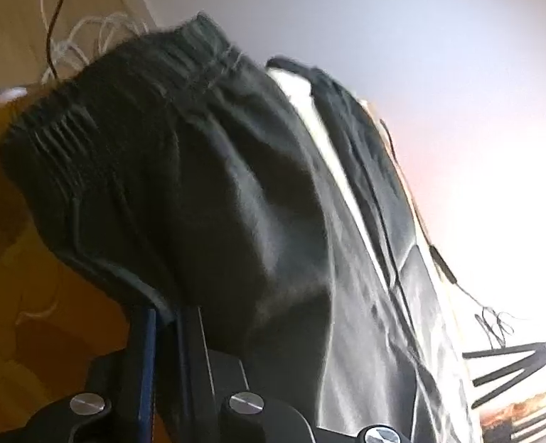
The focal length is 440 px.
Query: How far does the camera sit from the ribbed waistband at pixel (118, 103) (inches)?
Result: Approx. 4.8 inches.
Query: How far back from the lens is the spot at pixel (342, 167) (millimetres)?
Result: Approx. 292 millimetres.
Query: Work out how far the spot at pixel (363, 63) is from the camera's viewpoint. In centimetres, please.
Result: Approx. 67.0 centimetres.
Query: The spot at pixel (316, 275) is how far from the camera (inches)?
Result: Approx. 5.4 inches.
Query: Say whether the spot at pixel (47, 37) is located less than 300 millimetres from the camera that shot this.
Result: No.
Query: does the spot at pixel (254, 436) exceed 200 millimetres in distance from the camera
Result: No.
